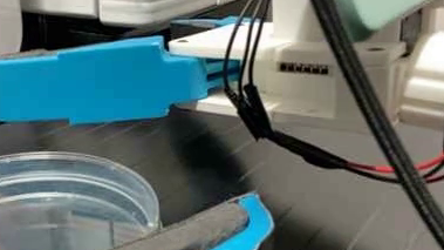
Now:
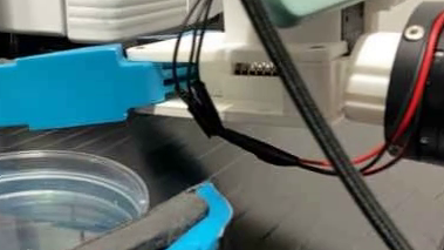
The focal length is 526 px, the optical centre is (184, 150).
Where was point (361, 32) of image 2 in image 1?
[419, 31]
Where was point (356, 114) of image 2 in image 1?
[413, 119]
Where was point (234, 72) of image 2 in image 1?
[280, 69]
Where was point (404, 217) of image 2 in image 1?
out of view
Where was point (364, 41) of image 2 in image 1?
[425, 43]
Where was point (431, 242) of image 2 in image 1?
out of view
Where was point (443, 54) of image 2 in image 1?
out of view
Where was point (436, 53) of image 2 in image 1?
out of view
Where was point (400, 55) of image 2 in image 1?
out of view
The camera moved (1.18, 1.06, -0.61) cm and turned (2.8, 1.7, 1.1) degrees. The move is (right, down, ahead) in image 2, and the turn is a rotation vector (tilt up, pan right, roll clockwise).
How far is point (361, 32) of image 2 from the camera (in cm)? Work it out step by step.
Same point in image 1: (419, 31)
Lens distortion: small
Without the rotation = (419, 31) rotated by (-2.8, -1.7, -1.1) degrees = (396, 55)
Shift in x = 396 − 361 = 35 px
Pixels from centre = 396 − 184 = 212 px
Depth = (focal length × move right − pixels from centre × move ahead) / shift = (526 × 1.18 − 212 × (-0.61)) / 35 = (620.68 − (-129.32)) / 35 = 750 / 35 = 21.4 cm
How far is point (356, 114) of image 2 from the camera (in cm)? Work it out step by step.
Same point in image 1: (413, 119)
Lens distortion: small
Without the rotation = (413, 119) rotated by (-2.8, -1.7, -1.1) degrees = (394, 141)
Shift in x = 394 − 356 = 38 px
Pixels from centre = 394 − 184 = 210 px
Depth = (focal length × move right − pixels from centre × move ahead) / shift = (526 × 1.18 − 210 × (-0.61)) / 38 = (620.68 − (-128.1)) / 38 = 748.78 / 38 = 19.7 cm
